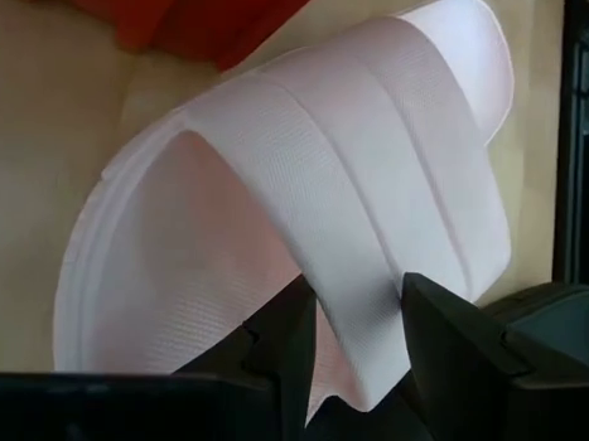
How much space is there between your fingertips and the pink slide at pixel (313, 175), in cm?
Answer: Right now, the pink slide at pixel (313, 175) is 3.3 centimeters from the gripper tips.
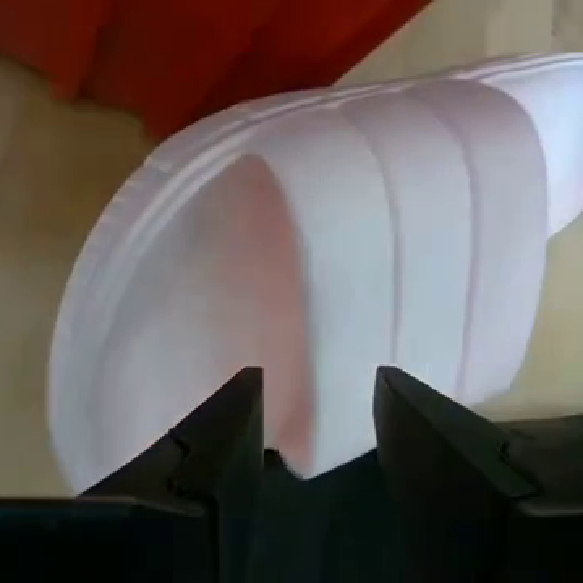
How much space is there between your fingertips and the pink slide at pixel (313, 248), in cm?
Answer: Right now, the pink slide at pixel (313, 248) is 3.0 centimeters from the gripper tips.
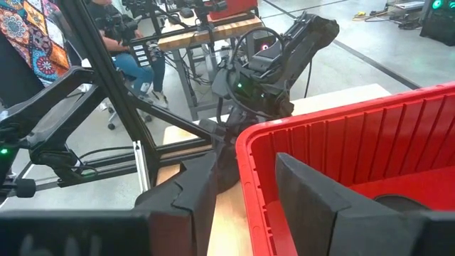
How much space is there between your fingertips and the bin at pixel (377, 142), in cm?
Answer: Right now, the bin at pixel (377, 142) is 40.7 centimeters from the gripper tips.
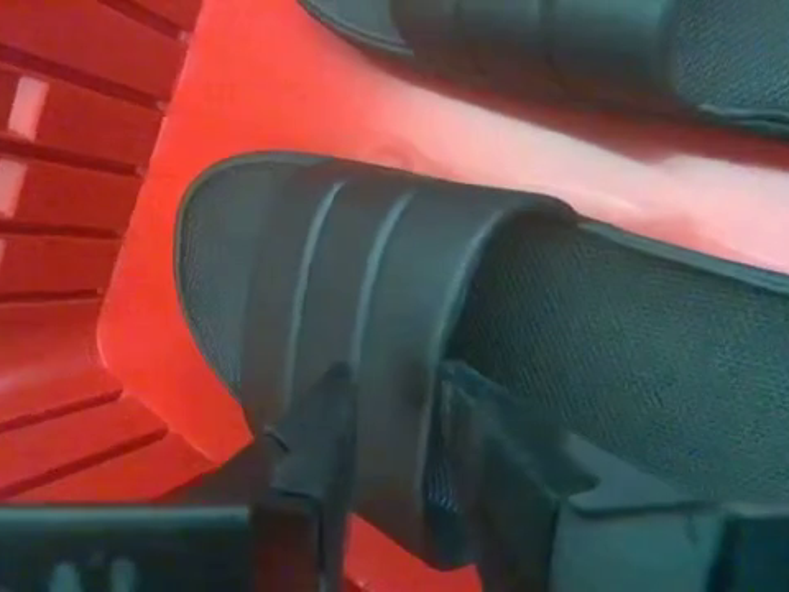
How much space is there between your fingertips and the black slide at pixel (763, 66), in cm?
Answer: Right now, the black slide at pixel (763, 66) is 12.1 centimeters from the gripper tips.
